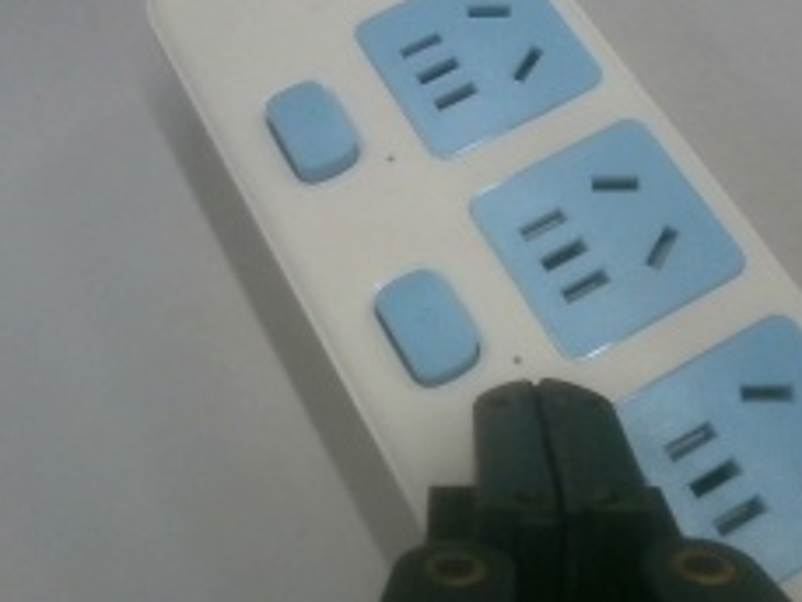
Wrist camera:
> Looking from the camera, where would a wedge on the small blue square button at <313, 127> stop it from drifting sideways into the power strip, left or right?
right
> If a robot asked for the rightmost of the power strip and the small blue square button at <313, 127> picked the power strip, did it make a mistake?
no
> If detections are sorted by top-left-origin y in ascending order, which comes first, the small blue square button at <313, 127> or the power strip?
the small blue square button
